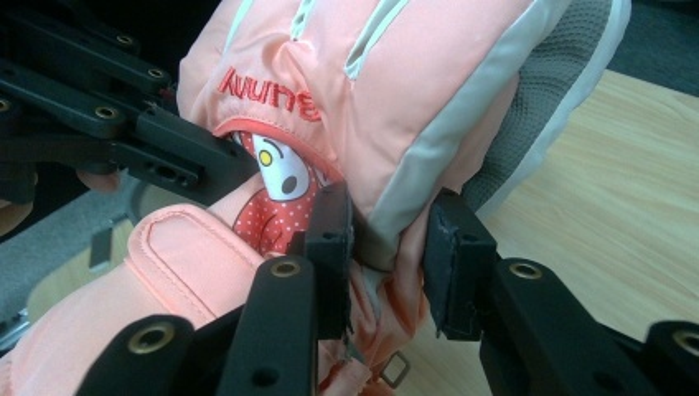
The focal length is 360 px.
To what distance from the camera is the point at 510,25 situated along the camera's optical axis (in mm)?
66

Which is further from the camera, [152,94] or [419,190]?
[152,94]

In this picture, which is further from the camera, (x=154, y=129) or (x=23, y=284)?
(x=23, y=284)

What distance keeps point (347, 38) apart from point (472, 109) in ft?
0.12

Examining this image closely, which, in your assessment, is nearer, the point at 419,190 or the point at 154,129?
the point at 419,190

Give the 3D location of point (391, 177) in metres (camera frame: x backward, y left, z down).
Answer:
(-0.080, -0.010, -0.004)

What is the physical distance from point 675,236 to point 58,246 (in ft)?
5.08

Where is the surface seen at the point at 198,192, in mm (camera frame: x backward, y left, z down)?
(-111, 47, -2)

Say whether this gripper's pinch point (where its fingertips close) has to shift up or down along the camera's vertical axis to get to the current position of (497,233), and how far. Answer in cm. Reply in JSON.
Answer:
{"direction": "down", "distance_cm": 2.3}

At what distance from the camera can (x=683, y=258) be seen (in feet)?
0.83

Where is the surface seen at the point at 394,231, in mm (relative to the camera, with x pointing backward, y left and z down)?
(-89, -11, 8)

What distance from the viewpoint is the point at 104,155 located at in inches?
4.08

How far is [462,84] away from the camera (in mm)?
69

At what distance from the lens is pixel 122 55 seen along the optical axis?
129 mm

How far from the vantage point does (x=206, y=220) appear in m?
0.09

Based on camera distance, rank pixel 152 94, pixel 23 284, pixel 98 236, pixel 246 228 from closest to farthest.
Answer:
1. pixel 246 228
2. pixel 152 94
3. pixel 98 236
4. pixel 23 284

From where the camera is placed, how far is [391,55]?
0.251 ft

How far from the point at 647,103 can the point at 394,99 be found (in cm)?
38.5

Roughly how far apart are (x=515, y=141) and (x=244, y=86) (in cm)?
8.1

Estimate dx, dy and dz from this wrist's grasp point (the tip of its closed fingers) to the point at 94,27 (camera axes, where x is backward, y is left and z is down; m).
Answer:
(-0.024, 0.106, -0.072)

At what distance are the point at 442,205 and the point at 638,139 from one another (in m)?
0.33

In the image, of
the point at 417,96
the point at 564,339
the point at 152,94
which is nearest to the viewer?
the point at 564,339

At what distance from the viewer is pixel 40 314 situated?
0.34 m

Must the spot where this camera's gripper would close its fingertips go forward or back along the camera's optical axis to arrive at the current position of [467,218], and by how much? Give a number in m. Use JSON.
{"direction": "back", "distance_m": 0.032}

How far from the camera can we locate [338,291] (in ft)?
0.23

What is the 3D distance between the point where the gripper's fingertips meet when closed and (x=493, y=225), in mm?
215

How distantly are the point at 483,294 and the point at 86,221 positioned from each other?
1.50 meters
